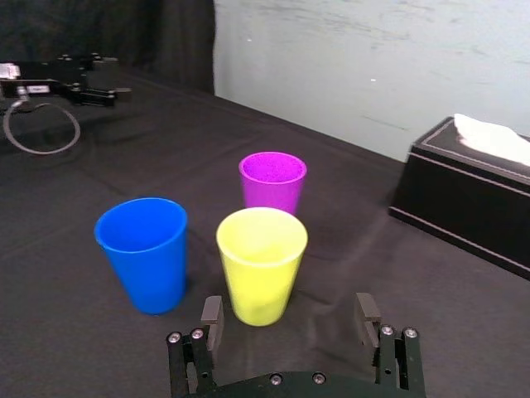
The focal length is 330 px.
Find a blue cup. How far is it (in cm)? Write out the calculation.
Pixel: (141, 234)
Opposite edges: (138, 309), (141, 198)
Span in the image = sqrt((141 - 138)**2 + (309 - 198)**2) = 111 px
True span ~ 9.1 cm
Depth = focal length * true span / span in the image = 330 * 9.1 / 111 = 27.1 cm
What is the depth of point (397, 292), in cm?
30.5
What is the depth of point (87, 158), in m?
0.475
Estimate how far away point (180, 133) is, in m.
0.563
